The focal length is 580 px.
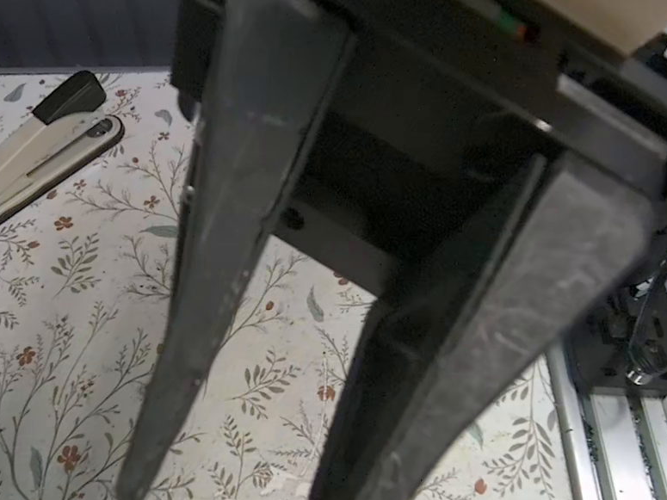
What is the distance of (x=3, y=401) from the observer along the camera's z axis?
37.4 centimetres

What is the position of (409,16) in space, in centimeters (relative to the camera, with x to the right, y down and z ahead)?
(1.1, -3.5, 10.4)

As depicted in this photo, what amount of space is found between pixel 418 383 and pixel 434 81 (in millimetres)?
47

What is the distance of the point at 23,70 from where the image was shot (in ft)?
2.098

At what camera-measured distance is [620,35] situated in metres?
0.117

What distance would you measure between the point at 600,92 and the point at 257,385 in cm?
31.4

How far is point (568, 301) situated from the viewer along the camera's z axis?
101 millimetres

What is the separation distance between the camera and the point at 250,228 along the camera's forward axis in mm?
93

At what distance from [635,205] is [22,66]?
702mm

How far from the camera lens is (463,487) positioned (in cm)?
35.5

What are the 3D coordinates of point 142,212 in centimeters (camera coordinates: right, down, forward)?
(-16.9, -3.0, 49.3)

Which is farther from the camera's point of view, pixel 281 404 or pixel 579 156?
pixel 281 404

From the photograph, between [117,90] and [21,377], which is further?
[117,90]

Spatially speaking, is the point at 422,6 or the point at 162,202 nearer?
the point at 422,6

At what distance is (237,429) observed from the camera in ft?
1.217

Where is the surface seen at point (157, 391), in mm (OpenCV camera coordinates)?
(-32, 24, 98)

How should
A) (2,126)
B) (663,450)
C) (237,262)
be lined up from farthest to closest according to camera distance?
1. (2,126)
2. (663,450)
3. (237,262)

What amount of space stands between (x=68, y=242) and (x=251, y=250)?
1.422ft

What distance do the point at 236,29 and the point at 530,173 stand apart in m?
0.053

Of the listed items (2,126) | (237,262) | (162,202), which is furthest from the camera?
(2,126)

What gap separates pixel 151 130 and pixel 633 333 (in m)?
0.431

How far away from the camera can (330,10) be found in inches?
3.99

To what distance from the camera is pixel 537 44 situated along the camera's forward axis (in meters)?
0.111
